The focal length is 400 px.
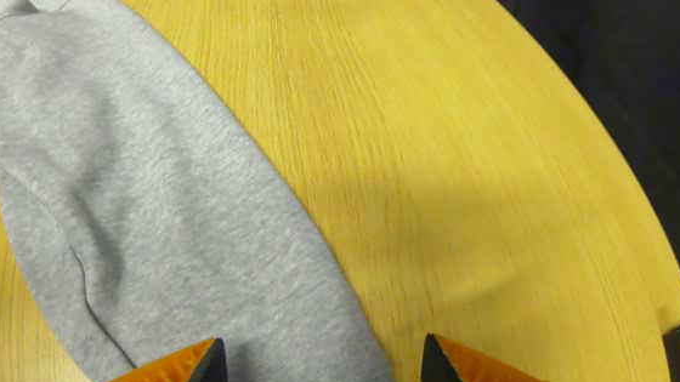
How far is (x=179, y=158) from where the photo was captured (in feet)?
0.657

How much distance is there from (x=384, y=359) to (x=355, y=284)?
4.4 centimetres

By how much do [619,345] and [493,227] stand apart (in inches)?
4.71

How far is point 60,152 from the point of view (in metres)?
0.178

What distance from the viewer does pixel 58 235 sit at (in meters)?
0.162

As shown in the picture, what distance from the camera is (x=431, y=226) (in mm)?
207

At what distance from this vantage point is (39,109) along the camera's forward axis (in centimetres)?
19.2

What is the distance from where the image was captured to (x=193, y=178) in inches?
7.69

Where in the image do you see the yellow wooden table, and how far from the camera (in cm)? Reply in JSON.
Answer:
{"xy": [497, 150], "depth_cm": 24.5}

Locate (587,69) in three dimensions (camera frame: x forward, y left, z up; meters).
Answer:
(0.562, -0.443, 0.242)

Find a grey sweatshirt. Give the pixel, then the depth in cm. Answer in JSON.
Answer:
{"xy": [132, 211], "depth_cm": 18.0}

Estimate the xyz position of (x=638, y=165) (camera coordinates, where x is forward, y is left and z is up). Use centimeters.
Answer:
(53.9, -52.7, 4.8)

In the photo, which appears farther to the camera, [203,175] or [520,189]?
[520,189]

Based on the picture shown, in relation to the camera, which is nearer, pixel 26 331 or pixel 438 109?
pixel 26 331

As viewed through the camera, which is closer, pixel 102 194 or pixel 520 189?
pixel 102 194

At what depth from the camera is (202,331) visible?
0.154 m

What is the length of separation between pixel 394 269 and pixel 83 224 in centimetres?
15.6

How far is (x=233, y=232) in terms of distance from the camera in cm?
18.2

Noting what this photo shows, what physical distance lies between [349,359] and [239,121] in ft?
0.561
